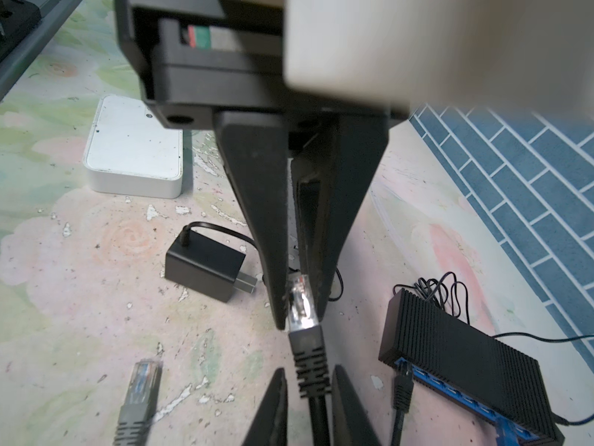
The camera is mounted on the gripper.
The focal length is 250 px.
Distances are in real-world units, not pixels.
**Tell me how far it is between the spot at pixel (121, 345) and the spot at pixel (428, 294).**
29.0 cm or so.

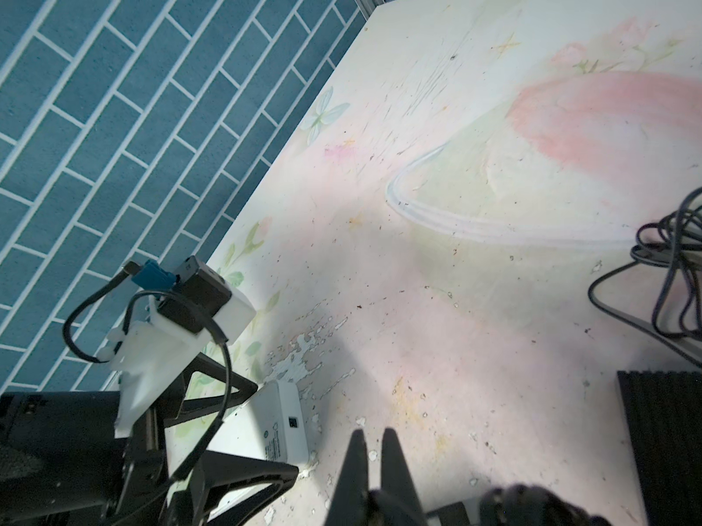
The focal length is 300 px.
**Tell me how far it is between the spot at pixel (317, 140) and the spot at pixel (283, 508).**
43.0 cm or so.

